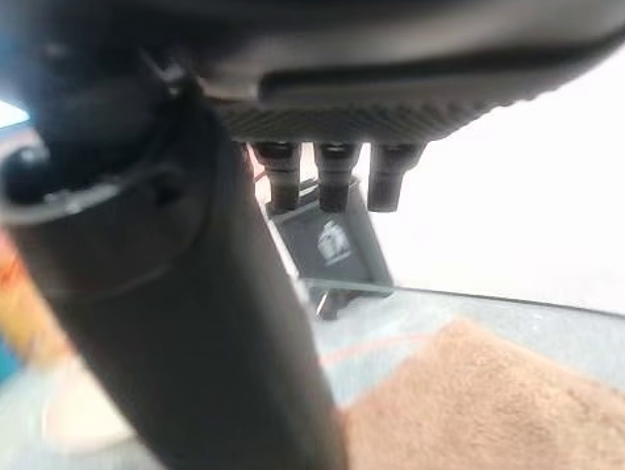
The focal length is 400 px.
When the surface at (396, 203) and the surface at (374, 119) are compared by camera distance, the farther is the surface at (396, 203).
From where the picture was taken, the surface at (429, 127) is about eight centimetres away.
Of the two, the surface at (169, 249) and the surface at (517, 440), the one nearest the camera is the surface at (169, 249).
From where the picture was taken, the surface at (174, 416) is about seven centimetres away.
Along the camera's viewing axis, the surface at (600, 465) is eighteen centimetres out.
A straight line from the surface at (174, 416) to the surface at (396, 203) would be eleven centimetres long.
